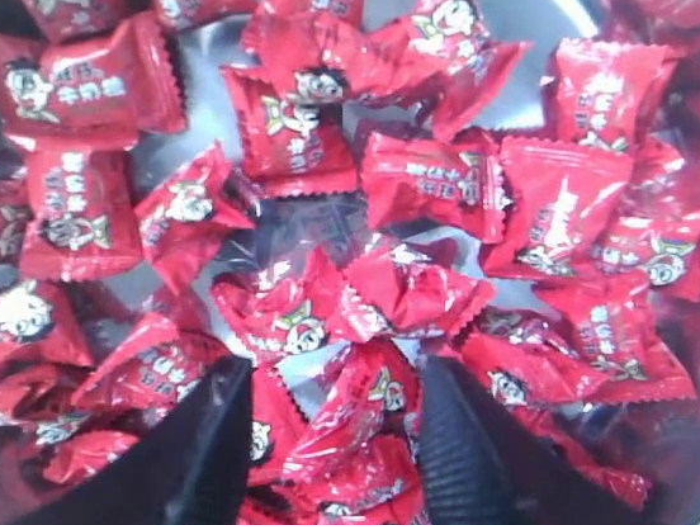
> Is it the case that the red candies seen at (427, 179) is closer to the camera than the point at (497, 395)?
Yes
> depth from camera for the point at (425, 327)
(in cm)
16.5
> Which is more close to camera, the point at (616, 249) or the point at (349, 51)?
point at (349, 51)
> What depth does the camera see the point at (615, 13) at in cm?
15.3
